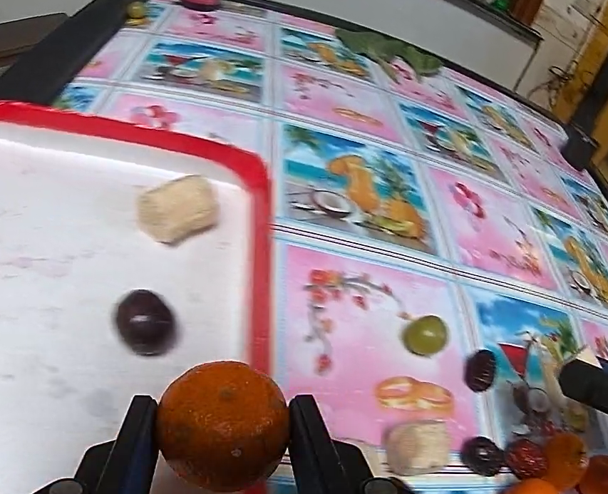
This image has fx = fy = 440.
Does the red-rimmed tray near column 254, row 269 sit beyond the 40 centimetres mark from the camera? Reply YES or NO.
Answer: NO
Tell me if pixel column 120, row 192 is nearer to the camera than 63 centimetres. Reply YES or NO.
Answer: YES
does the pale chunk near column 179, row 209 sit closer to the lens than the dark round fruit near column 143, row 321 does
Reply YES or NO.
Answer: NO
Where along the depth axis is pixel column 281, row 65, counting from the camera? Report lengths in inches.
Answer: 19.2
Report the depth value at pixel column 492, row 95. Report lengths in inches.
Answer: 28.0
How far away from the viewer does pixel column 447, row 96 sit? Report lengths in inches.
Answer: 24.2
